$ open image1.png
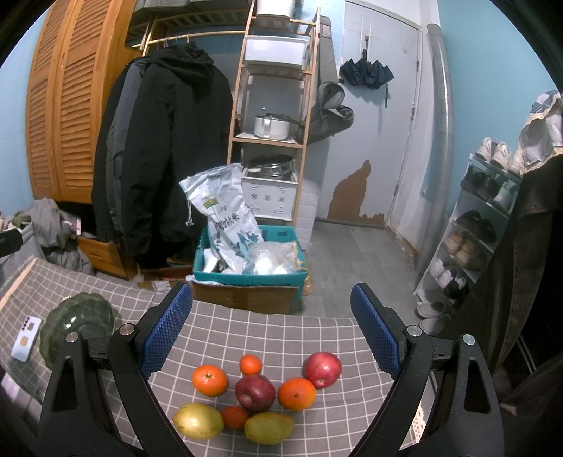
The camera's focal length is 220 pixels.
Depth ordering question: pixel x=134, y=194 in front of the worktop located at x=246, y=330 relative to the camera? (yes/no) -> no
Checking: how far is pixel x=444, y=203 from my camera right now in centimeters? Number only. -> 109.4
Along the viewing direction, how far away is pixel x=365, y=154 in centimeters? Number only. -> 152.6
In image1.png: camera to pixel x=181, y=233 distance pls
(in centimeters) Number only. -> 73.3
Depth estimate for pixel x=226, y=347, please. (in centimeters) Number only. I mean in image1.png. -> 39.5
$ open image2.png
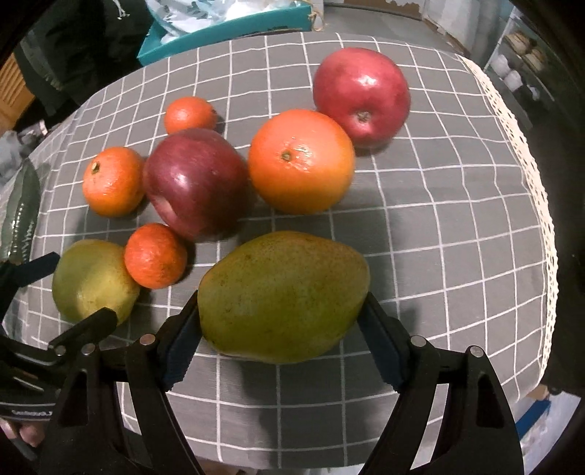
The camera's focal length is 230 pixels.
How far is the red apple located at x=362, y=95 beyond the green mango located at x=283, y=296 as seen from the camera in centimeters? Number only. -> 2.6
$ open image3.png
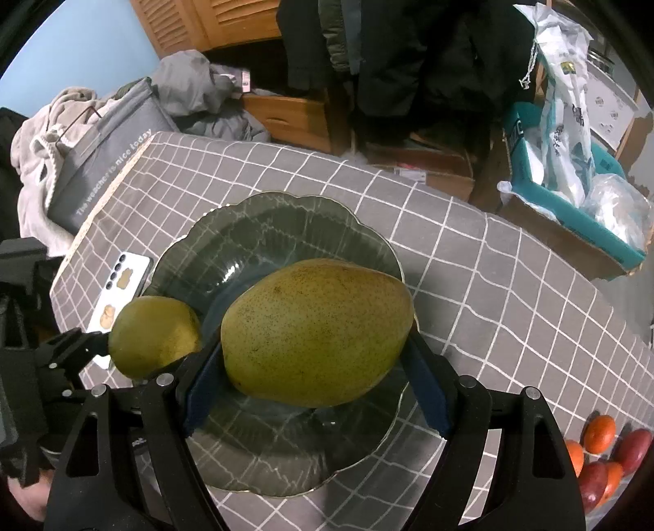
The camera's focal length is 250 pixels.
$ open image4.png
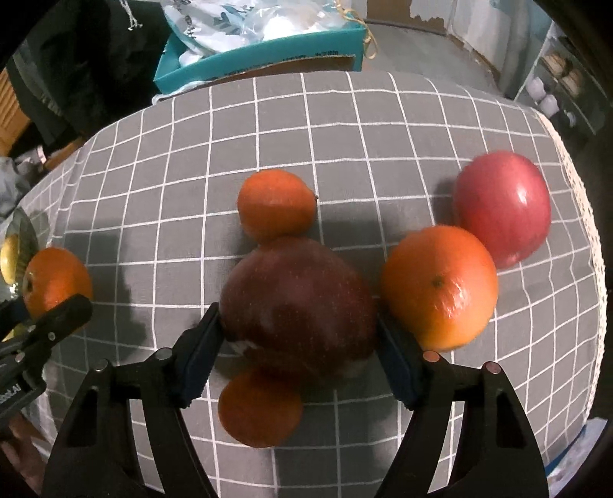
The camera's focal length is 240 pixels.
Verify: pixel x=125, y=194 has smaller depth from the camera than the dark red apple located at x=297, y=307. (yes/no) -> no
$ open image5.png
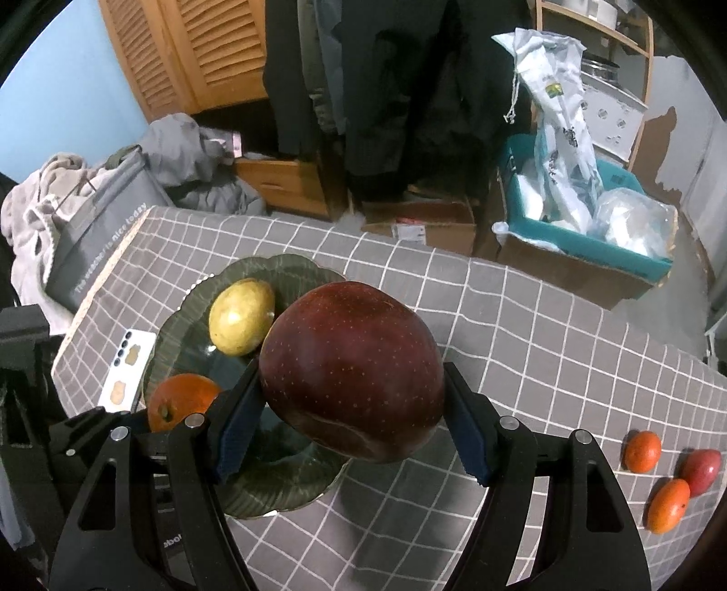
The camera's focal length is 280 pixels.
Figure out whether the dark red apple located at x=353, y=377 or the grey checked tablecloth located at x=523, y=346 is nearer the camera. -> dark red apple
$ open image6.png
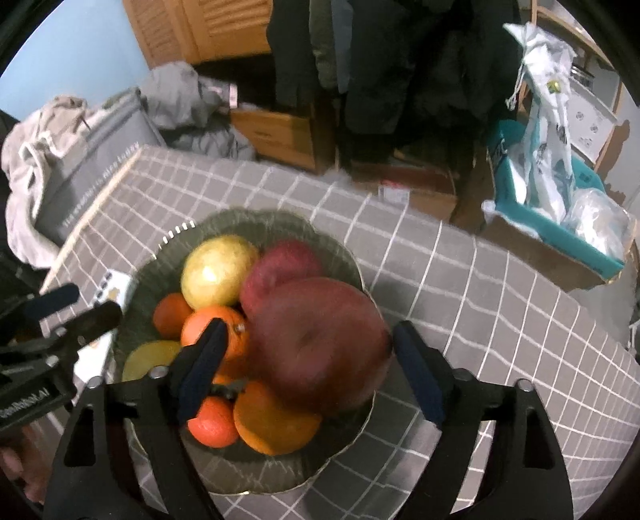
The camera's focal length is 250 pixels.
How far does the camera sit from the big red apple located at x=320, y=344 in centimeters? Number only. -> 10.1
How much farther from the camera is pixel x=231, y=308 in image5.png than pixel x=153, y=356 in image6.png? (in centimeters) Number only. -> 8.2
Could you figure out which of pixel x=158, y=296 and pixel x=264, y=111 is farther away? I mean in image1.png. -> pixel x=264, y=111
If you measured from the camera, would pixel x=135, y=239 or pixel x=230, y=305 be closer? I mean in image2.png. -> pixel x=230, y=305
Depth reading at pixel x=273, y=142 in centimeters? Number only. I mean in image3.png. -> 81.8
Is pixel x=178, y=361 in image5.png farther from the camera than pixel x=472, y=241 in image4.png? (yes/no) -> yes
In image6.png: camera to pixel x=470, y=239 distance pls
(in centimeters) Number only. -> 20.0
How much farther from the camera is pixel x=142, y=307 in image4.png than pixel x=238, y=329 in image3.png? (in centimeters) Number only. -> 5.4
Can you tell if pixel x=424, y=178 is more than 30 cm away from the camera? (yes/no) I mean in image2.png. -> no
